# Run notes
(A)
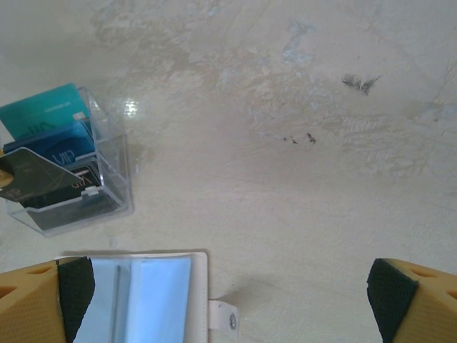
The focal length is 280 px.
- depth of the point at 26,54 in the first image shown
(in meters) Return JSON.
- {"estimate_m": 0.398}
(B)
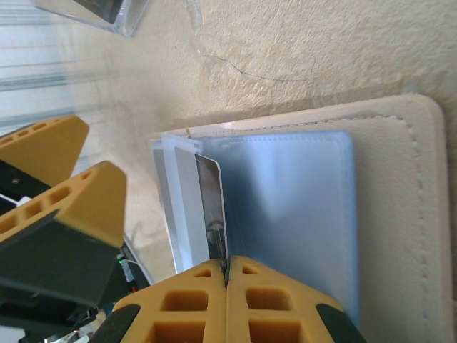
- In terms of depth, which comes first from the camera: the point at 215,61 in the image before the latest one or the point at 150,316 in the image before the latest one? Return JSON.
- {"estimate": "point at 150,316 in the image before the latest one"}
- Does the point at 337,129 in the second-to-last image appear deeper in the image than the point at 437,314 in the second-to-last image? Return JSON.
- {"estimate": true}
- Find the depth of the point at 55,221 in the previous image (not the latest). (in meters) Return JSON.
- {"estimate_m": 0.283}
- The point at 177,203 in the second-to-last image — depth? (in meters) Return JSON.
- {"estimate_m": 0.282}
